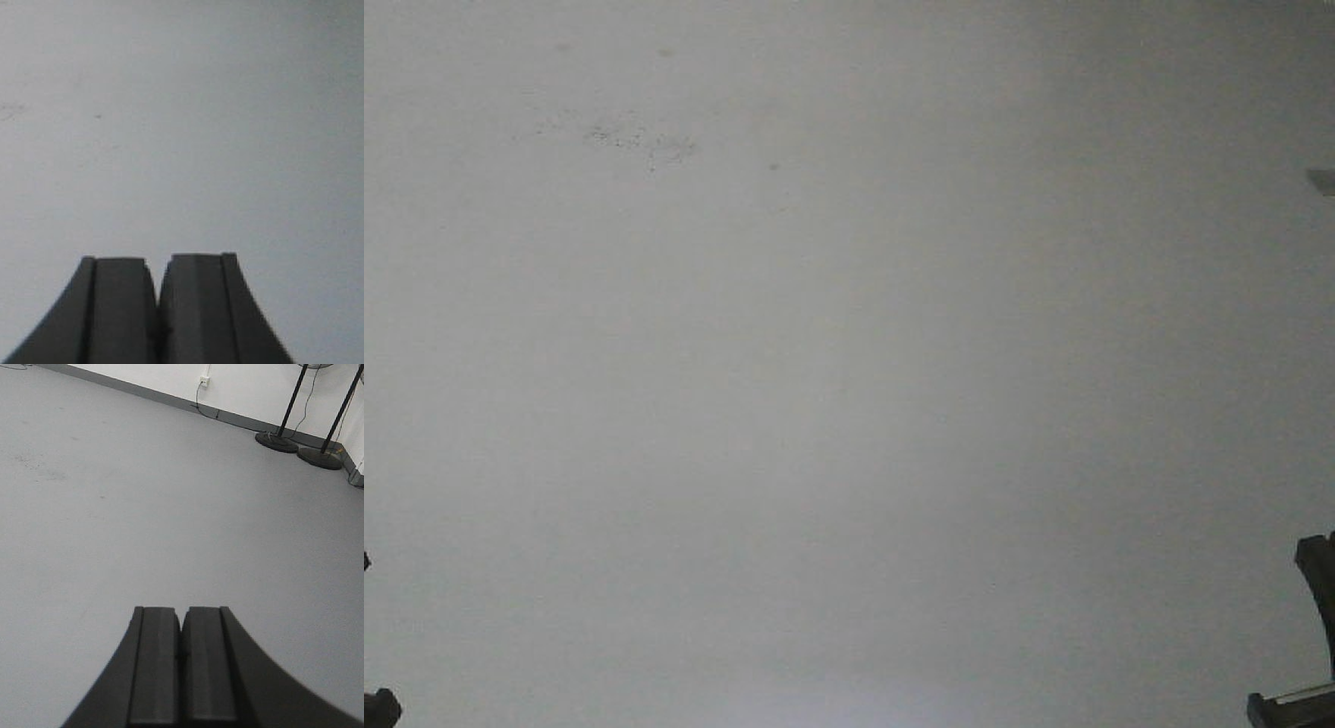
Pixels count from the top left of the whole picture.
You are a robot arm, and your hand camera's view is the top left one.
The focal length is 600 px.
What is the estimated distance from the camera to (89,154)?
1.715 metres

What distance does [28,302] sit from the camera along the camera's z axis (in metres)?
1.274

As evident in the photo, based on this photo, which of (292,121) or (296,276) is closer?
(296,276)

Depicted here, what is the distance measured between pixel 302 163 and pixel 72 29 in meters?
1.229

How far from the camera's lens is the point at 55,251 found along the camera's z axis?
55.07 inches

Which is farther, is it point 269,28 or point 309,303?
point 269,28

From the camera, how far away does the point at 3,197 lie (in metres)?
1.552

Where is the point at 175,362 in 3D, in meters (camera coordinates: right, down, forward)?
(-0.001, 0.031, 0.108)

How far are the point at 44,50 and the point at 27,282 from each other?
47.76 inches

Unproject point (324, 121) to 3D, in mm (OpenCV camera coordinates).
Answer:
(440, -188, 1881)

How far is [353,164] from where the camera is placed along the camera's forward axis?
1.695 meters

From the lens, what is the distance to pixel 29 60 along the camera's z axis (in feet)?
7.259

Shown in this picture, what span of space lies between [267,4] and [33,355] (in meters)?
2.776

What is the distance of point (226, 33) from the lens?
95.66 inches

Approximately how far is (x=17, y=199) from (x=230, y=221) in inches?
21.46

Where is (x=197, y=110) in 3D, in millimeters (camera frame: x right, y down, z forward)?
(50, -229, 1927)

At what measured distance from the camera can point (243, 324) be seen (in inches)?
4.63

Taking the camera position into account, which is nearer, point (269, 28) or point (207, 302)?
point (207, 302)

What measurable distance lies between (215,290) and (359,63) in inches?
88.43

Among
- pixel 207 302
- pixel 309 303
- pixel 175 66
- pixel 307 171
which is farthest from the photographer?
pixel 175 66

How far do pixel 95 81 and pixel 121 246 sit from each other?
84.7 cm

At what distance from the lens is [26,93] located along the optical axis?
200.6cm

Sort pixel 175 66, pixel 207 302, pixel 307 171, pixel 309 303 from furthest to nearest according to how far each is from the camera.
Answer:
1. pixel 175 66
2. pixel 307 171
3. pixel 309 303
4. pixel 207 302
